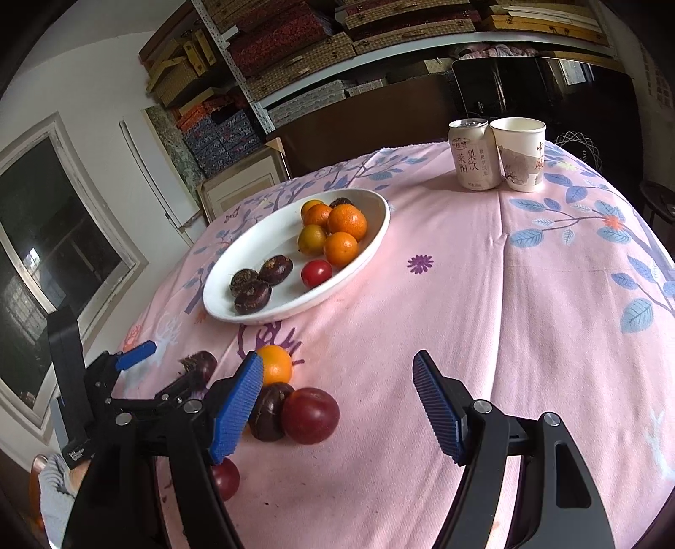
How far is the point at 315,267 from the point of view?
25.0 cm

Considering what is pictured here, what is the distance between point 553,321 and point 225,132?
163.3 cm

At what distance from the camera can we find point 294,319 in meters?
0.256

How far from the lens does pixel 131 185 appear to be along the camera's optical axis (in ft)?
3.331

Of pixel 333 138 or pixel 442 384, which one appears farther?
pixel 333 138

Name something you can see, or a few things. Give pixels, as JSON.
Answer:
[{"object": "dark-paned window", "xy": [51, 254]}]

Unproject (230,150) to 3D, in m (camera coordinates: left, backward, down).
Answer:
(0.641, -1.286, -0.811)

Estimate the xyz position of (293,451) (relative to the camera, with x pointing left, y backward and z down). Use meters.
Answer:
(0.033, -0.157, 0.116)

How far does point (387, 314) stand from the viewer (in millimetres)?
215

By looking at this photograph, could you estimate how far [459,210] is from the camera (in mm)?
277

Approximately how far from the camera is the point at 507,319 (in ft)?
0.525

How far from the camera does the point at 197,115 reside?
1.153 metres

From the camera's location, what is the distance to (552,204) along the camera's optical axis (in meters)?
0.206

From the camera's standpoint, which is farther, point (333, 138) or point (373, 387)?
point (333, 138)

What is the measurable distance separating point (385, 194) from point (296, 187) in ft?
0.885

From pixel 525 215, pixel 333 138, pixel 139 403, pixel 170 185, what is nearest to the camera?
pixel 139 403

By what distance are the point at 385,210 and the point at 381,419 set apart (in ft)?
0.688

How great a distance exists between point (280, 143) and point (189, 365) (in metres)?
1.178
